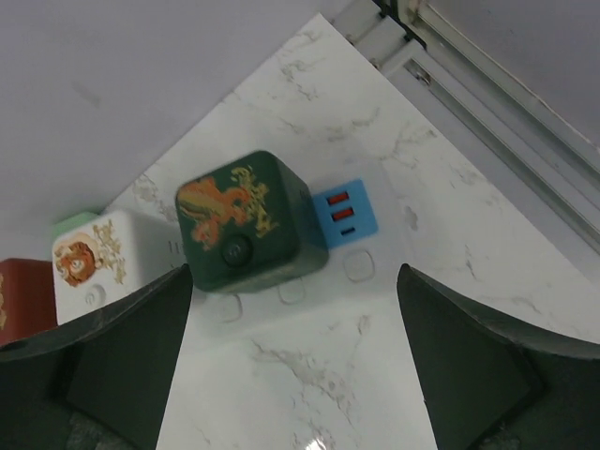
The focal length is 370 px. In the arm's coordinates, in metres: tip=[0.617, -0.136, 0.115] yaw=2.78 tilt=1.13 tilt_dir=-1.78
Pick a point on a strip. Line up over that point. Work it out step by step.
Strip: pixel (361, 267)
Going straight down, the gripper lands at: (330, 287)
Error right in the image ≈ 0.017 m
Error up in the image ≈ 0.011 m
Image right, in the arm's axes = (cos(yaw), sin(yaw)) = (cos(2.78), sin(2.78)) = (-0.935, 0.354)
Image up, in the arm's axes = (-sin(yaw), cos(yaw)) = (-0.354, -0.935)
Move = error right × image right + error up × image up = 0.017 × (-0.935, 0.354) + 0.011 × (-0.354, -0.935) = (-0.020, -0.004) m
Target = tip + move = (0.617, -0.136) + (-0.020, -0.004) = (0.597, -0.140) m
Distance to move = √((-0.020)² + (-0.004)²) = 0.02040 m
Lined up already (within 0.02 m)? 0.02040 ≥ 0.02, so no
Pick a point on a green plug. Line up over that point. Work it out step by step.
Green plug: pixel (246, 225)
Going straight down, the gripper lands at: (330, 287)
Error right in the image ≈ -0.023 m
Error up in the image ≈ 0.024 m
Image right, in the arm's axes = (cos(yaw), sin(yaw)) = (cos(2.78), sin(2.78)) = (-0.935, 0.354)
Image up, in the arm's axes = (-sin(yaw), cos(yaw)) = (-0.354, -0.935)
Move = error right × image right + error up × image up = -0.023 × (-0.935, 0.354) + 0.024 × (-0.354, -0.935) = (0.013, -0.031) m
Target = tip + move = (0.617, -0.136) + (0.013, -0.031) = (0.630, -0.167) m
Distance to move = √(0.013² + (-0.031)²) = 0.034 m
Lined up already (within 0.02 m)? 0.034 ≥ 0.02, so no
